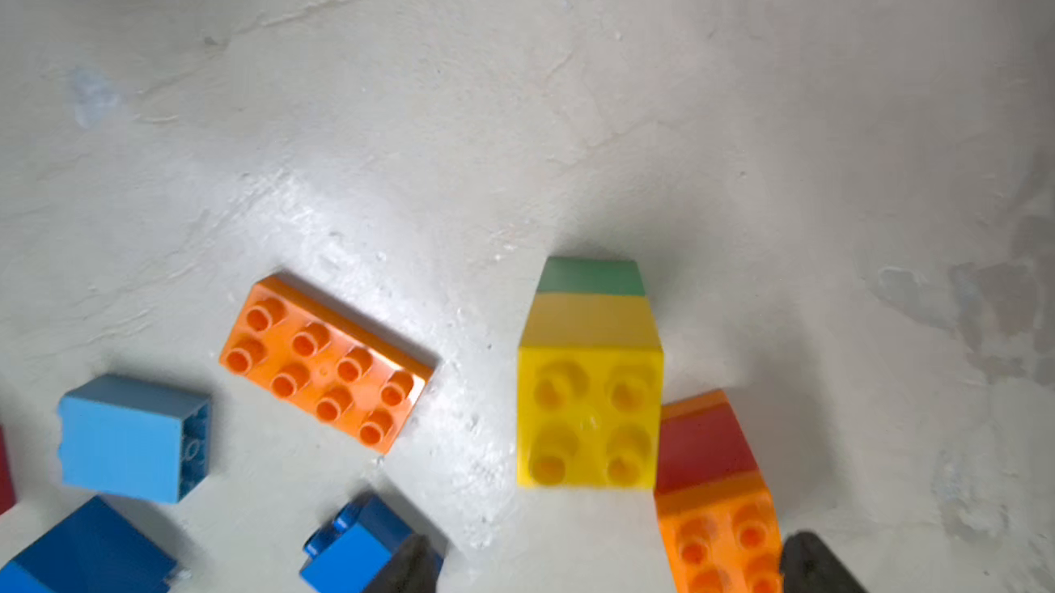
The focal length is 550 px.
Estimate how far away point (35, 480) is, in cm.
20.4
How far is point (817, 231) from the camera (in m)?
0.193
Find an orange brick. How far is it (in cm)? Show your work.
Location: (308, 354)
Edges: (238, 316), (411, 410)
Apparent size = sqrt((411 - 238)^2 + (410 - 316)^2) = 197 px
Real size ≈ 6.2 cm
Depth = focal length * real size / apparent size = 550 * 6.2 / 197 = 17.3 cm
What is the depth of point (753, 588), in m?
0.155
